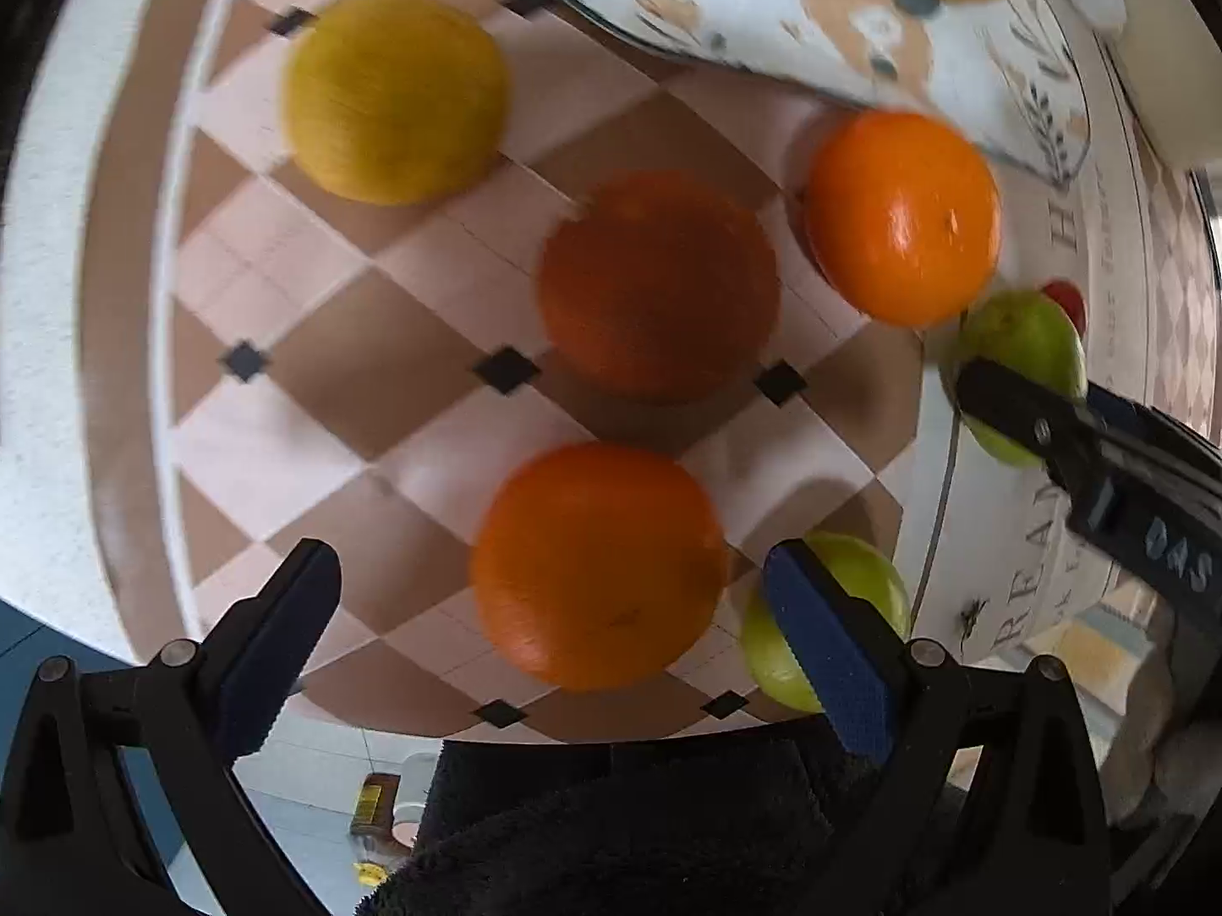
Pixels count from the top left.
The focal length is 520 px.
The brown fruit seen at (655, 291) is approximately 0.050 meters in width.
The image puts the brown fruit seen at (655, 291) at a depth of 0.097 meters.
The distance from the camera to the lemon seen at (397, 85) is 0.089 meters.
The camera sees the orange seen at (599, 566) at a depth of 0.104 meters.
